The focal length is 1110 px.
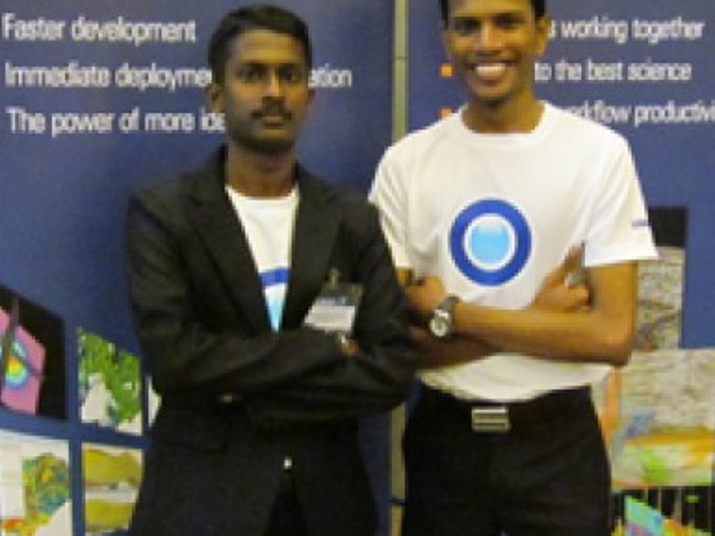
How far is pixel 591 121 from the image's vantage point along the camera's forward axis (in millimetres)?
2338

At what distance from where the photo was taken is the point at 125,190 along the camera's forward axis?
2261mm

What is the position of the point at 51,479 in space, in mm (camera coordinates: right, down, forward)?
(-638, 441, 2329)

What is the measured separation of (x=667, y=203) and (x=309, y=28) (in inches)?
36.8

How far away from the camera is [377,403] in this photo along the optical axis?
1.92 metres

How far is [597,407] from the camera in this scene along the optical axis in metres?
2.66

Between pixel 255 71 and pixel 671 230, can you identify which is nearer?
pixel 255 71

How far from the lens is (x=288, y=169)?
2.04 metres

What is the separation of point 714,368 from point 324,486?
3.86 feet

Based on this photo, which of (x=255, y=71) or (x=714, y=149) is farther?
(x=714, y=149)

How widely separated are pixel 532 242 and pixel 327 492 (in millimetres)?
594

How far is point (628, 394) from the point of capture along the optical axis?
8.78ft

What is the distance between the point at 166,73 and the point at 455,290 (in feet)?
2.41

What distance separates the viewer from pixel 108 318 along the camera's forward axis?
2.30 metres

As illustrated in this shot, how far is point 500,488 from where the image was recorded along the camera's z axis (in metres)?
2.08

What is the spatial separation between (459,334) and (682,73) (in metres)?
0.92

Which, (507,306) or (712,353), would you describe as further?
(712,353)

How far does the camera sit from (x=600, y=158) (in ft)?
6.74

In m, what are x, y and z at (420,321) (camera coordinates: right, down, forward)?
(0.12, 0.10, 2.07)

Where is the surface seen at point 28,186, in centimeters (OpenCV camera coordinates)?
(-65, -16, 220)

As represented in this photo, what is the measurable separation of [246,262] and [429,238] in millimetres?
380
